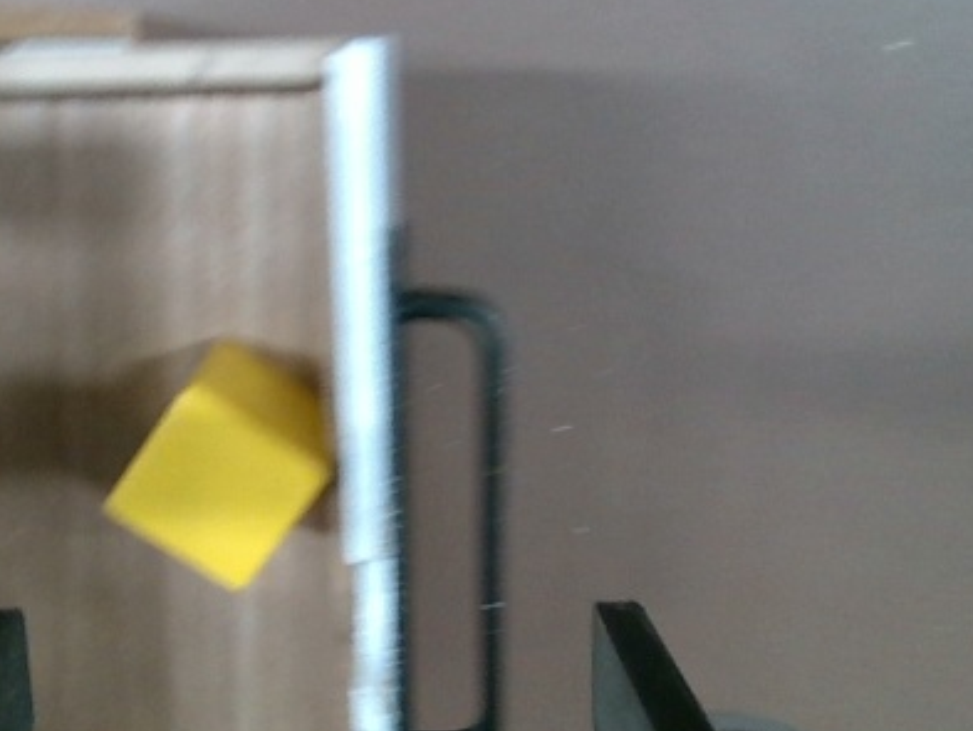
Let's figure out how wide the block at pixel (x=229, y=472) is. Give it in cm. 4.6 cm.
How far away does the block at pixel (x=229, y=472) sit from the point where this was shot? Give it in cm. 25.8 cm.
